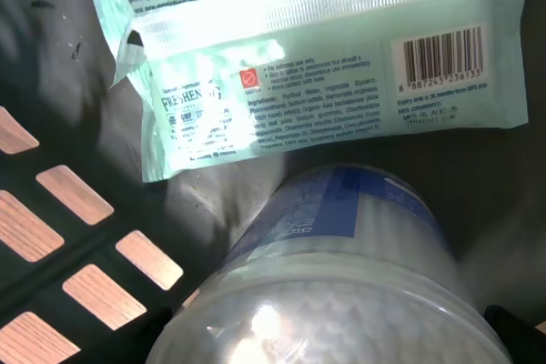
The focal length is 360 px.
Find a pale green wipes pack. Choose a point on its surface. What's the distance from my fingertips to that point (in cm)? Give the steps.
Where the fingertips would meet: pixel (317, 327), depth ≈ 9.5 cm
Pale green wipes pack: pixel (268, 77), depth ≈ 10.9 cm
Ahead = object depth - fingertip depth = 10.9 - 9.5 = 1.4 cm
Right of the fingertips ≈ -1.5 cm
Down from the fingertips ≈ -7.1 cm
Total distance = √(ahead² + right² + down²) = √(1.4² + (-1.5)² + (-7.1)²) = 7.4 cm
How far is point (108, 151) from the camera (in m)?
0.144
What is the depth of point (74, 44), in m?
0.135
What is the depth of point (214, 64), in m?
0.108
